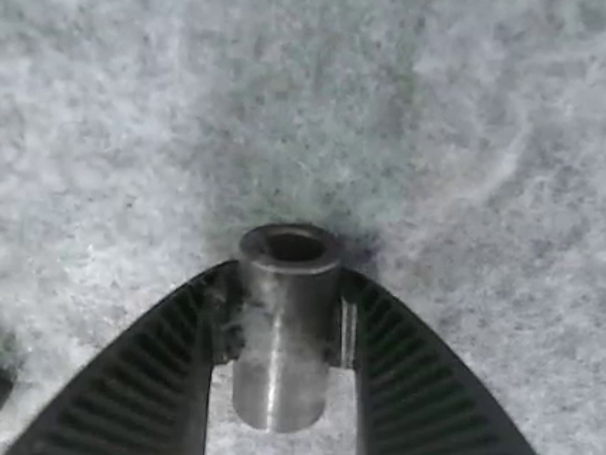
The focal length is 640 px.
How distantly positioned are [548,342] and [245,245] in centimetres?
6.3

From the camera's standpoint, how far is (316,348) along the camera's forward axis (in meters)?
0.110

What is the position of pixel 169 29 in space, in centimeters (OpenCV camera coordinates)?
(-2.1, -3.2, 10.3)

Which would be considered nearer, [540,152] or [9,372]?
[540,152]

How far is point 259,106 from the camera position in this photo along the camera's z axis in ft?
0.353

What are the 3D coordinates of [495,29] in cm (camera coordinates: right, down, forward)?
(3.0, -3.1, 9.8)

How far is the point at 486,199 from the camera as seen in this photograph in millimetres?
113

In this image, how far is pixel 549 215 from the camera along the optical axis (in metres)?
0.113

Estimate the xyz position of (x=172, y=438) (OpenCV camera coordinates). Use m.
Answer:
(-0.017, 0.028, 0.089)

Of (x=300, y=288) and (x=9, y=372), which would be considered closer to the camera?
(x=300, y=288)

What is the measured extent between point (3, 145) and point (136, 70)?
0.029 m

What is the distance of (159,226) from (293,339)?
3.4 centimetres

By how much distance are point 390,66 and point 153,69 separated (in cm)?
3.9

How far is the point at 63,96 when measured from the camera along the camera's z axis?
0.360 ft

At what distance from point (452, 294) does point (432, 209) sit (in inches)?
0.73

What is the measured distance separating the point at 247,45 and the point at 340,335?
0.052 meters

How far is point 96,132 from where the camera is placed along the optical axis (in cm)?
11.2

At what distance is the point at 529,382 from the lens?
13.1cm

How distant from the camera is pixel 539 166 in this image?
0.109 meters

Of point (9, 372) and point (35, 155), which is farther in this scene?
point (9, 372)

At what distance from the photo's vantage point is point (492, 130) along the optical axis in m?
0.106
